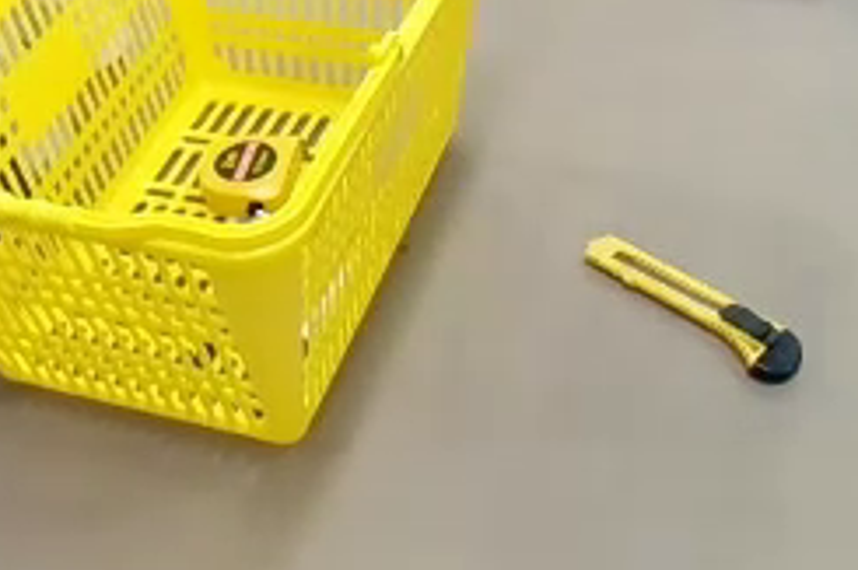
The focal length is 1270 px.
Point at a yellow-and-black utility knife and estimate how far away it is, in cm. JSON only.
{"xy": [768, 347], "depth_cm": 69.1}
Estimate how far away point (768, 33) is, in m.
0.902
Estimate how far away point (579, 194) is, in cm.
78.1
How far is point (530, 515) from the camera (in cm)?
63.1
